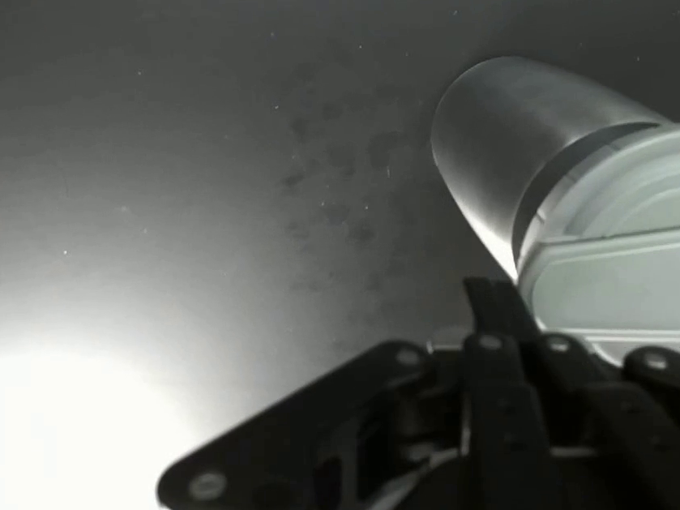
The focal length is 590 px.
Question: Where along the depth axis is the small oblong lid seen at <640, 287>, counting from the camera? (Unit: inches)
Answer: The small oblong lid seen at <640, 287> sits about 6.3 inches away.

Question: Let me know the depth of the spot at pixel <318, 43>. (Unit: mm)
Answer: The camera is 369 millimeters from the spot at pixel <318, 43>.

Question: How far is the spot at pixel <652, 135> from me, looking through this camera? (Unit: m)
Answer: I'd estimate 0.151 meters.

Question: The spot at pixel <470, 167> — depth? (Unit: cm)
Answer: The camera is 26.8 centimeters from the spot at pixel <470, 167>.

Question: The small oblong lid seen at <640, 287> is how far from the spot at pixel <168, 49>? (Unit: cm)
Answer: Somewhere around 31.7 centimeters.

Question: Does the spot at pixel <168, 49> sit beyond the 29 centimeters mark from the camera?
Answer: Yes

